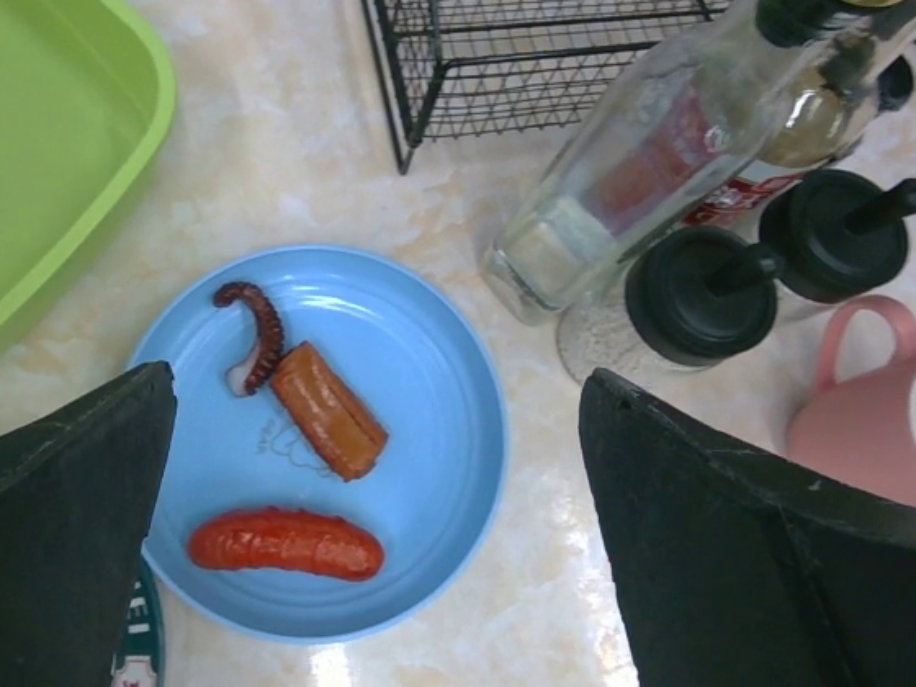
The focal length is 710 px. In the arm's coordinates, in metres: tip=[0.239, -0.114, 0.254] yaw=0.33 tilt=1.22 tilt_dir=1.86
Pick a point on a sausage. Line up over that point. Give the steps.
Sausage: pixel (298, 540)
Where the gripper would land: (322, 486)
Offset right in the picture ≈ -0.011 m
Offset up in the picture ≈ -0.027 m
Picture right, in the arm's axes = (cos(yaw), sin(yaw)) = (cos(0.33), sin(0.33)) = (0.946, 0.324)
Picture up, in the arm's axes = (-sin(yaw), cos(yaw)) = (-0.324, 0.946)
Move = offset right * picture right + offset up * picture up = -0.011 * (0.946, 0.324) + (-0.027) * (-0.324, 0.946) = (-0.002, -0.029) m
Goal = tip + move = (0.239, -0.114) + (-0.002, -0.029) = (0.237, -0.143) m
Length of the move = sqrt((-0.002)^2 + (-0.029)^2) = 0.029 m
Already lined up (within 0.02 m)? 0.029 >= 0.02, so no
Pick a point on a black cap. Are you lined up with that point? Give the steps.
Black cap: pixel (697, 290)
Where the gripper would land: (322, 486)
Offset right in the picture ≈ 0.158 m
Offset up in the picture ≈ 0.075 m
Picture right, in the arm's axes = (cos(yaw), sin(yaw)) = (cos(0.33), sin(0.33)) = (0.946, 0.324)
Picture up, in the arm's axes = (-sin(yaw), cos(yaw)) = (-0.324, 0.946)
Move = offset right * picture right + offset up * picture up = 0.158 * (0.946, 0.324) + 0.075 * (-0.324, 0.946) = (0.125, 0.122) m
Goal = tip + move = (0.239, -0.114) + (0.125, 0.122) = (0.364, 0.008) m
Length of the move = sqrt(0.125^2 + 0.122^2) = 0.175 m
Lined up (within 0.02 m)? 0.175 >= 0.02, so no
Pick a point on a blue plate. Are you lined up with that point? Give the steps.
Blue plate: pixel (395, 339)
Where the gripper would land: (322, 486)
Offset right in the picture ≈ 0.039 m
Offset up in the picture ≈ 0.081 m
Picture right, in the arm's axes = (cos(yaw), sin(yaw)) = (cos(0.33), sin(0.33)) = (0.946, 0.324)
Picture up, in the arm's axes = (-sin(yaw), cos(yaw)) = (-0.324, 0.946)
Move = offset right * picture right + offset up * picture up = 0.039 * (0.946, 0.324) + 0.081 * (-0.324, 0.946) = (0.011, 0.089) m
Goal = tip + move = (0.239, -0.114) + (0.011, 0.089) = (0.250, -0.025) m
Length of the move = sqrt(0.011^2 + 0.089^2) = 0.090 m
Lined up (within 0.02 m)? 0.090 >= 0.02, so no
